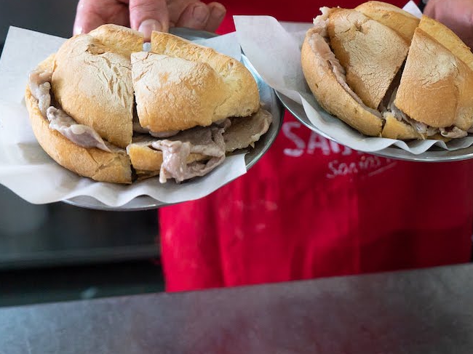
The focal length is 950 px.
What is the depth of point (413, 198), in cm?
76.7
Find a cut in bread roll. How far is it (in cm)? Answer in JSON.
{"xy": [159, 96], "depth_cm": 50.9}
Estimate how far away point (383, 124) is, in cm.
53.6
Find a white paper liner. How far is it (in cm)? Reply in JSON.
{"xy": [28, 158], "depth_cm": 50.4}
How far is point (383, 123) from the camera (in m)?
0.536
